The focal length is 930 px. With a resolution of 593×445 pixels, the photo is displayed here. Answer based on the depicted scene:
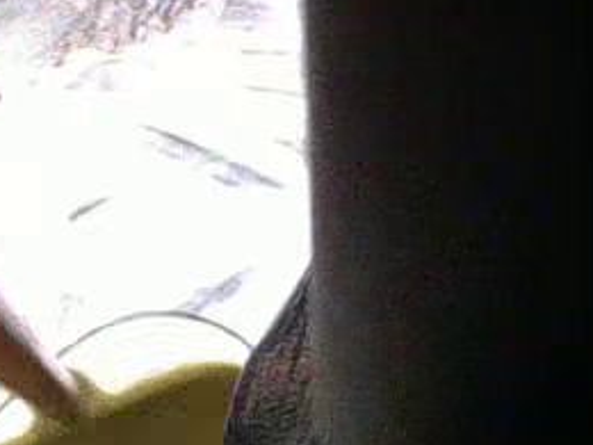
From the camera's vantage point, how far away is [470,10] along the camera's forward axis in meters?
0.070

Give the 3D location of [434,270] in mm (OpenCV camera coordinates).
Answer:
(12, 4, 80)

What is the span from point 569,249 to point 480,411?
0.018 metres

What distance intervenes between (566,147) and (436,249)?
1.5 cm

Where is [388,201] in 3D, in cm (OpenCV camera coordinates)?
(0.8, -0.2, 8.4)

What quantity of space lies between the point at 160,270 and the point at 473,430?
4.366 ft

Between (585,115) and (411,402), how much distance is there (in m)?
0.033

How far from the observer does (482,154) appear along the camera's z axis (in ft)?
0.240

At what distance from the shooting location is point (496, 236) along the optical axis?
2.97 inches

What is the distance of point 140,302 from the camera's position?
134.0 cm

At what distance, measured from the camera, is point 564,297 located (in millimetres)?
75

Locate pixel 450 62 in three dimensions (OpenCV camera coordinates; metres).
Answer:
(0.012, -0.013, 0.073)

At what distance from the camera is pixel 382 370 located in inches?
3.51

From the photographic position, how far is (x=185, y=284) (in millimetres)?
1377

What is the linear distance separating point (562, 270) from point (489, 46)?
0.019 m

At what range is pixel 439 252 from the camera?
0.260 feet

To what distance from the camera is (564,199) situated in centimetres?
7.2
